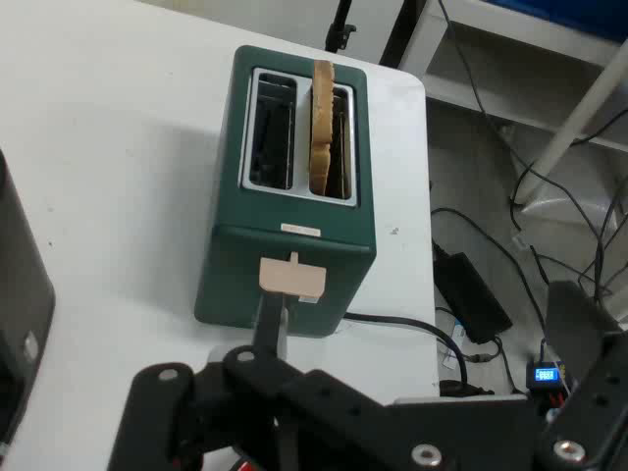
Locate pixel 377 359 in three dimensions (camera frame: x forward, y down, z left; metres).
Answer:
(0.578, 0.122, -0.061)

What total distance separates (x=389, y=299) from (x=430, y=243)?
0.10 m

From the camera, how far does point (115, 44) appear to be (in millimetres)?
732

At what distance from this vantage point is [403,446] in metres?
0.10

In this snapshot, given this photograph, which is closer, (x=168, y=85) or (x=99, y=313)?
(x=99, y=313)

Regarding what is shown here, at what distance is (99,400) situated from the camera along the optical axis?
1.612ft

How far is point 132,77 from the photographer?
709 millimetres

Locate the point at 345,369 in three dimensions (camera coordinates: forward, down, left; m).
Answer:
(0.563, 0.128, -0.030)

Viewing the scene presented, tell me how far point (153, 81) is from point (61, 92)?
103mm

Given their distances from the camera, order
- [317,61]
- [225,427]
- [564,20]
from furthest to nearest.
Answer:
[564,20], [317,61], [225,427]

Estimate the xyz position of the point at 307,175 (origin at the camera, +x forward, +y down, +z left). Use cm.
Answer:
(47.6, -4.8, 0.6)

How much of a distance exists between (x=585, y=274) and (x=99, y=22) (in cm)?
123.8

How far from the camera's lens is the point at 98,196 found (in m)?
0.60

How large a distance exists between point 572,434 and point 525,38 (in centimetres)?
124.9

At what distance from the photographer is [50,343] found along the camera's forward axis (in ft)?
1.66

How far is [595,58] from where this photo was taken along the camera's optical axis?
4.092ft

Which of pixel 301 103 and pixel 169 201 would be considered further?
pixel 169 201

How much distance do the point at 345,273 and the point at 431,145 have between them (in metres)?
1.22

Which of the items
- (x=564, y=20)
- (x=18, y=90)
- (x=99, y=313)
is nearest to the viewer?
(x=99, y=313)

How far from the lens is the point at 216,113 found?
27.97 inches

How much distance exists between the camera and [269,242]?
1.434ft

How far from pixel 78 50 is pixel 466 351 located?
93.9 cm

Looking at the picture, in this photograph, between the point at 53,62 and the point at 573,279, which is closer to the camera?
the point at 53,62
